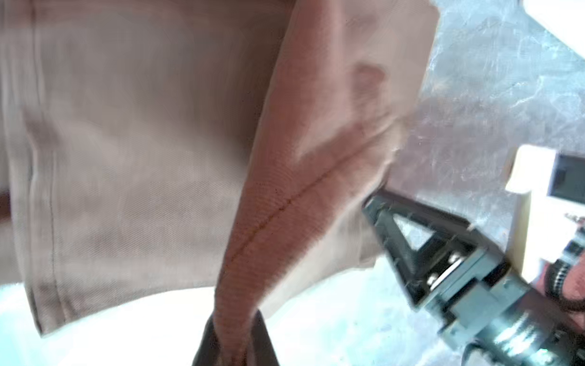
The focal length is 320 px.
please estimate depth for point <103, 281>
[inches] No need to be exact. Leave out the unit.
8
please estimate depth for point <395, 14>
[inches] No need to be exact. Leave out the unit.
11
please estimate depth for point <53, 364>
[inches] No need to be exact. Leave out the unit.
9
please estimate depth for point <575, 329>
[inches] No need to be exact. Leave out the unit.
10
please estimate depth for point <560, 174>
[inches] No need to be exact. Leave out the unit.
10
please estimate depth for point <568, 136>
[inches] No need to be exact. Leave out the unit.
21
